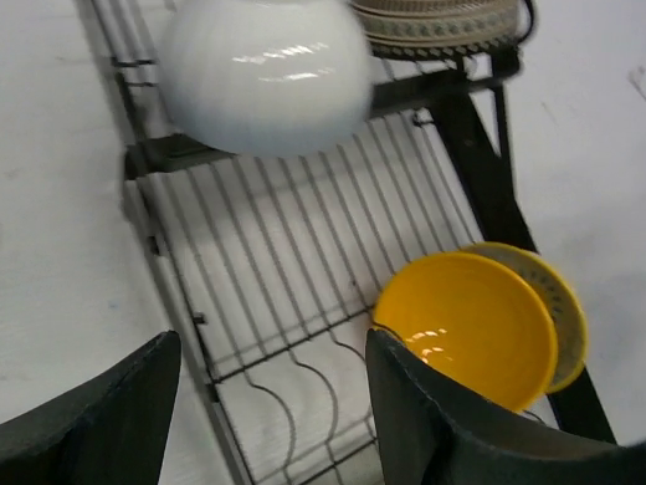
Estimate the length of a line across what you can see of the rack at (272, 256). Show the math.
Physical span: about 28.7 cm
Opposite edges: (147, 259), (512, 172)
Span in pixels = sqrt((512 - 147)^2 + (259 - 172)^2) = 375 px
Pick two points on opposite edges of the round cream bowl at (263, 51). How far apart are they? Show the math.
Physical span: about 10.4 cm
Opposite edges: (160, 54), (369, 54)
Span in pixels = 369 - 160 = 209 px
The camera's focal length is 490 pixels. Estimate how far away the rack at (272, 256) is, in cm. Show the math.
Distance = focal length * physical span / span in pixels = 490 * 28.7 / 375 = 37.5 cm
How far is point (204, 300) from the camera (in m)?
0.351
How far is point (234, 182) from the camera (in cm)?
37.3
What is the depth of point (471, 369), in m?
0.356
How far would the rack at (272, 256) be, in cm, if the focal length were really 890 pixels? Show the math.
Distance = focal length * physical span / span in pixels = 890 * 28.7 / 375 = 68.1 cm
